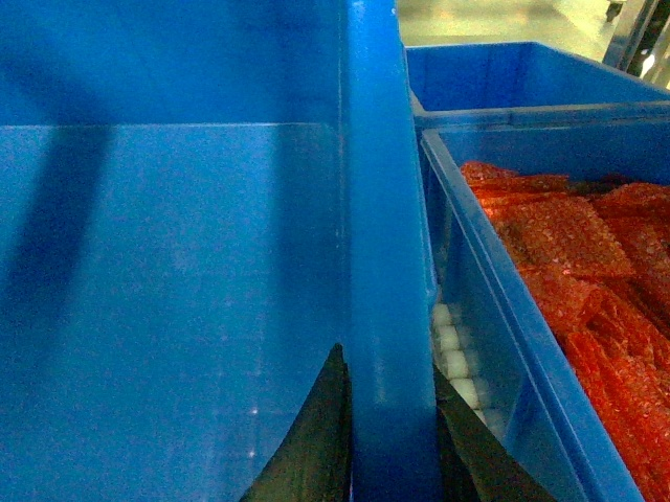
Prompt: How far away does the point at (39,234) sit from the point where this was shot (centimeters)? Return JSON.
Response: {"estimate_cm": 28.1}

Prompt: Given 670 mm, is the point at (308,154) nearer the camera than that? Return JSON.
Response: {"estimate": true}

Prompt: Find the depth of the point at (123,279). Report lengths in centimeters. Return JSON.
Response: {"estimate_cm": 26.7}

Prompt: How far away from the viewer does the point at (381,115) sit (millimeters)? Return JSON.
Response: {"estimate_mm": 107}

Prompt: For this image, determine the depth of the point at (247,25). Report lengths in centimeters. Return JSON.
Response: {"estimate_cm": 24.7}

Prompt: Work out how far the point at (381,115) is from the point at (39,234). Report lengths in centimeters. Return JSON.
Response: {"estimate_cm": 27.8}

